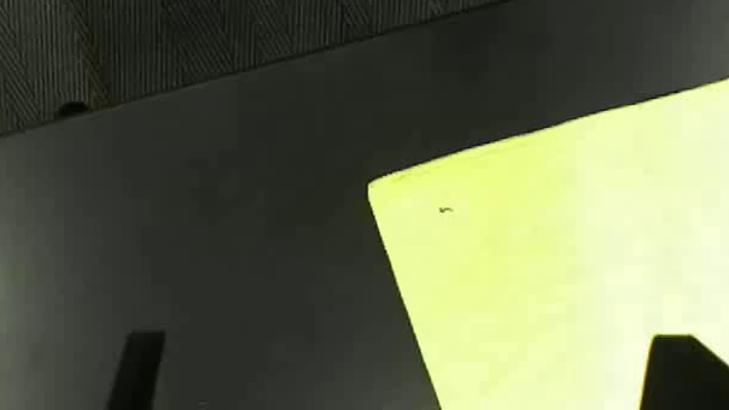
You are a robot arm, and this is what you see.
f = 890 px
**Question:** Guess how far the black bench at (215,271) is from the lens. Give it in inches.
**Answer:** Close to 24.0 in.

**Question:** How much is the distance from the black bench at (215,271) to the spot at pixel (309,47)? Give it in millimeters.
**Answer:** About 793 mm apart.

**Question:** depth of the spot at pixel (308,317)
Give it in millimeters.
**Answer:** Roughly 626 mm from the viewpoint.

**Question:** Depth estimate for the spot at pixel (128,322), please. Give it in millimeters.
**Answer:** About 615 mm.

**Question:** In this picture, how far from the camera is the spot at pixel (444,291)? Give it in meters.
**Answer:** About 0.628 m from the camera.

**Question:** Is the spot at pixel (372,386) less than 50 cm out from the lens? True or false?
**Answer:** False

